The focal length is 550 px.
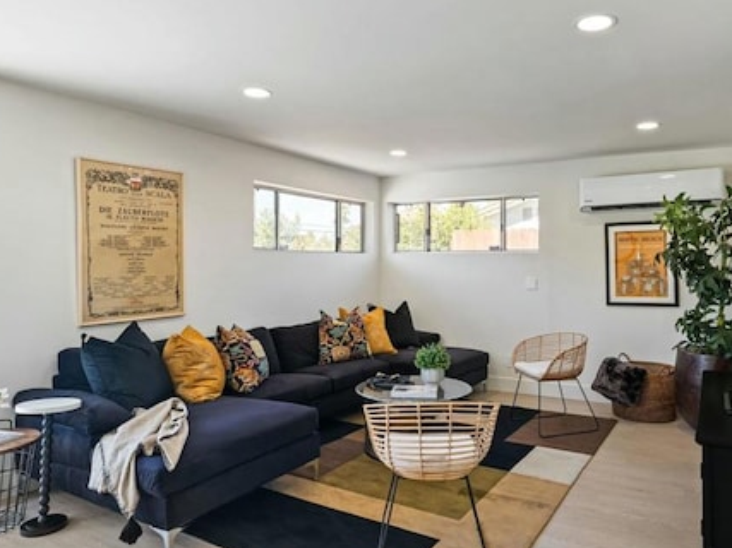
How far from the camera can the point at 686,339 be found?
15.1 ft

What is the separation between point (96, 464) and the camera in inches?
114

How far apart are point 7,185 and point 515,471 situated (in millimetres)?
3552

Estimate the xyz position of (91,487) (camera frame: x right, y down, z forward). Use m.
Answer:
(-1.33, 1.05, 2.88)

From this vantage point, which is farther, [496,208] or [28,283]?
[496,208]

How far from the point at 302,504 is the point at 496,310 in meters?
3.35

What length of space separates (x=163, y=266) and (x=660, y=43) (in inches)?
140

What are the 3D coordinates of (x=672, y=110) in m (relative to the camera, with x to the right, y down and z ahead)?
(2.14, -1.14, 3.63)

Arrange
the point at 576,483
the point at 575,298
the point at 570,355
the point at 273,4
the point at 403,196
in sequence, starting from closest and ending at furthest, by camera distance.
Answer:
the point at 273,4, the point at 576,483, the point at 570,355, the point at 575,298, the point at 403,196

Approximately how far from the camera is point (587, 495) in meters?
3.14

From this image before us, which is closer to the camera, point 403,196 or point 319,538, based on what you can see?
point 319,538

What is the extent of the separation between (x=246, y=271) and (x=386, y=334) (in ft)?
5.20

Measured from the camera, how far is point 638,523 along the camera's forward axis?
9.05ft

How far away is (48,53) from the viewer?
9.94ft

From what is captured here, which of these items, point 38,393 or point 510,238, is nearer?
point 38,393

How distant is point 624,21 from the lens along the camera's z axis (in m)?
2.35

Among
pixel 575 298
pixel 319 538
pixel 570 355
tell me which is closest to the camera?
pixel 319 538

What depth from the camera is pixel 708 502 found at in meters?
2.12

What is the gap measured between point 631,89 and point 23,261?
3.81 metres

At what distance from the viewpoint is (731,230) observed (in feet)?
15.0

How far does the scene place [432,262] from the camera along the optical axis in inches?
249

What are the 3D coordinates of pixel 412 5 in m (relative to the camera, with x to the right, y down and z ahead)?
(0.20, -1.11, 2.30)

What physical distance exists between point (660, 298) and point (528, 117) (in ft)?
7.62
